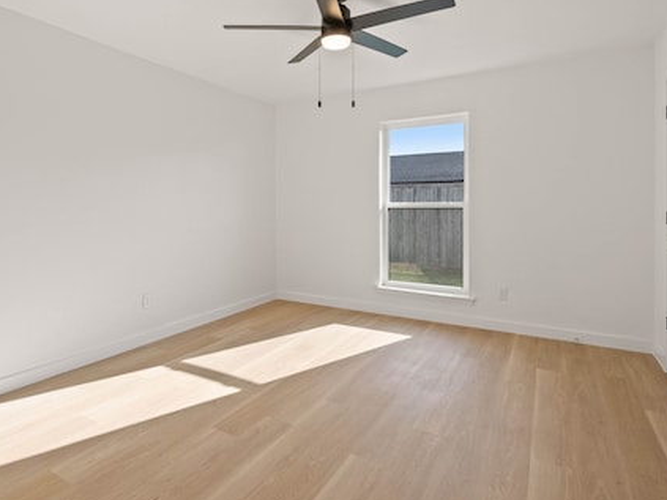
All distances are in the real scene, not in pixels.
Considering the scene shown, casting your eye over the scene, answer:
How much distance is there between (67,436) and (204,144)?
2.91 metres

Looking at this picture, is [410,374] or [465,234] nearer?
[410,374]

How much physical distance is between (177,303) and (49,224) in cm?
146

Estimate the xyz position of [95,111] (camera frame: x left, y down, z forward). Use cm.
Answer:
(191, -111, 313)

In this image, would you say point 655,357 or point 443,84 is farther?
point 443,84

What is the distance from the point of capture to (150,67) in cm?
357

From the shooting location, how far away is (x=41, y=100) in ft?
9.07

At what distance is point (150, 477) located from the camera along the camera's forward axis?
1971 millimetres

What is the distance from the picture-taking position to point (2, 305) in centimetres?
266

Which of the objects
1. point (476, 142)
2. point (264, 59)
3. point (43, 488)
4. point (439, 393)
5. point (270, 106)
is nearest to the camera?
point (43, 488)

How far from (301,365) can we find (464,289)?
2.03m

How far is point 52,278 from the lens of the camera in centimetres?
295

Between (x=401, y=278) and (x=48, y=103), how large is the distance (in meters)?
3.89

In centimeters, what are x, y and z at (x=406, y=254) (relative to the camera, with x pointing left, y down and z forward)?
(-81, 3, 505)

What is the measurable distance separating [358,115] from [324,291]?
2136 mm

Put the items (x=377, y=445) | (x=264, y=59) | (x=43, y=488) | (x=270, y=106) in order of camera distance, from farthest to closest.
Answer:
(x=270, y=106) → (x=264, y=59) → (x=377, y=445) → (x=43, y=488)

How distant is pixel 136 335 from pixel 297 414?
182cm

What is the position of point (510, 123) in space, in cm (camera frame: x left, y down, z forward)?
(-167, -123, 419)

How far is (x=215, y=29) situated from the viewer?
2.94 meters

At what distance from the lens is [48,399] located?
2.63 meters

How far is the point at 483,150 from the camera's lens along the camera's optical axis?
433cm

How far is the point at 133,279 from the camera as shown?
3579 millimetres
